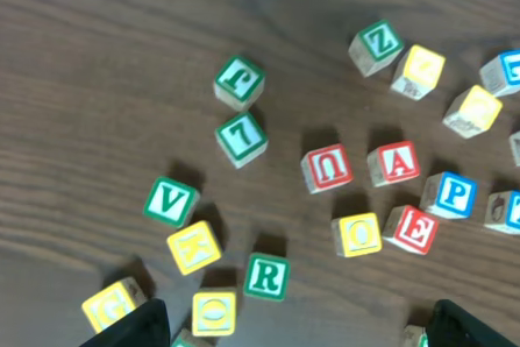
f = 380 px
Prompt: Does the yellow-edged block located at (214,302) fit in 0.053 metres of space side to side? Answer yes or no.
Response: yes

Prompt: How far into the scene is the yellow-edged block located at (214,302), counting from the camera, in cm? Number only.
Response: 27.1

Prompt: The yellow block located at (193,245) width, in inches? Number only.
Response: 1.3

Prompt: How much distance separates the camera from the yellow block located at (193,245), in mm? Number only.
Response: 274

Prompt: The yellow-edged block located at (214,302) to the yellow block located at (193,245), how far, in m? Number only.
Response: 0.044

